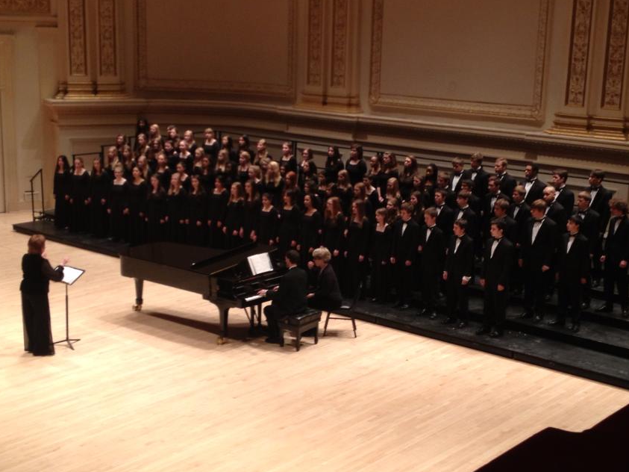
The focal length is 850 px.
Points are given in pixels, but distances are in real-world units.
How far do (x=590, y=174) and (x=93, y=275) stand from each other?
7311 mm

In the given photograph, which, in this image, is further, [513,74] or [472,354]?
[513,74]

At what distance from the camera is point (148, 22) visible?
18.0m

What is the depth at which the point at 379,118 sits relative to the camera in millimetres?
15481

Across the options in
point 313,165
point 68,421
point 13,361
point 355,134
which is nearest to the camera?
point 68,421

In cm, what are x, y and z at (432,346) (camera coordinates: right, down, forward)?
(138, 129, 991)

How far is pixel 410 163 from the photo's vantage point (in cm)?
1253

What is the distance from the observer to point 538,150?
13.1m

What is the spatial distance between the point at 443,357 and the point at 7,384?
4.65 m

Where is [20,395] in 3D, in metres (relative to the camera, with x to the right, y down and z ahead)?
(-2.86, 1.55, 8.26)

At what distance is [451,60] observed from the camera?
1466cm

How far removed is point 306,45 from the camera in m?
16.8

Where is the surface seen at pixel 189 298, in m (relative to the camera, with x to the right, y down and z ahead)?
(-1.71, 0.86, 11.66)

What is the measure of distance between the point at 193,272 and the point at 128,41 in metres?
9.64

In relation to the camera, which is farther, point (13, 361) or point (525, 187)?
point (525, 187)

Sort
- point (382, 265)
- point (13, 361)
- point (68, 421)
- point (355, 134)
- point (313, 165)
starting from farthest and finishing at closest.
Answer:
1. point (355, 134)
2. point (313, 165)
3. point (382, 265)
4. point (13, 361)
5. point (68, 421)

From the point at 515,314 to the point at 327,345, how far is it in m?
2.42

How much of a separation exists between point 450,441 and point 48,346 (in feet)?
14.9

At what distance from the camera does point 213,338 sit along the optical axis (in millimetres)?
10012

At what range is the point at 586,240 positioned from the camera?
373 inches

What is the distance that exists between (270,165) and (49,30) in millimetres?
6617

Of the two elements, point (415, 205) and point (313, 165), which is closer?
point (415, 205)

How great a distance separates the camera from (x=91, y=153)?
17.1 meters
